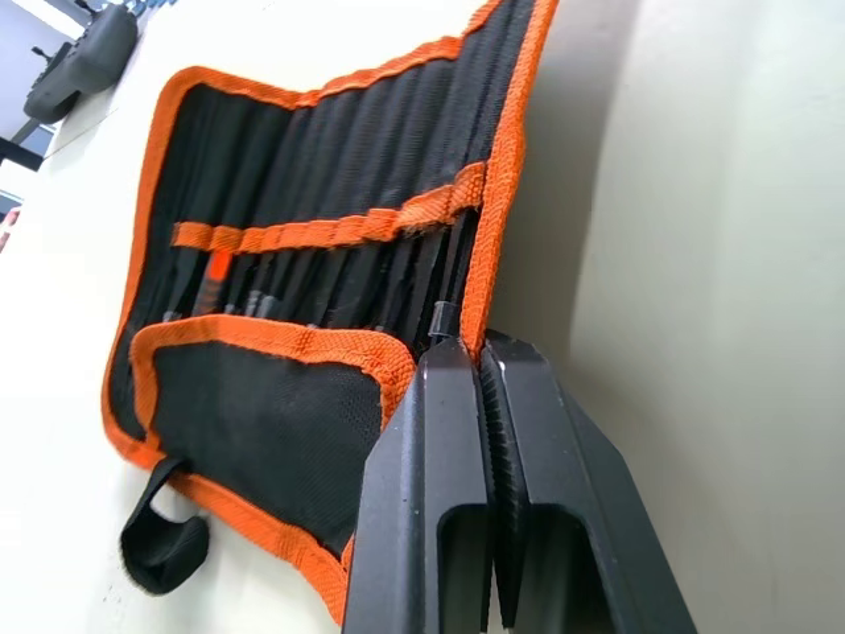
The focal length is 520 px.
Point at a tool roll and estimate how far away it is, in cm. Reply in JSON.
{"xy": [318, 227], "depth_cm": 16.4}
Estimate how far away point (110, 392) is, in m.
0.214
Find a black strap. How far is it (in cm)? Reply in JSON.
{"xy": [163, 551], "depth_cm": 16.3}
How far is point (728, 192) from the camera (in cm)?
10.4
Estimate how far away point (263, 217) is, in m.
0.198
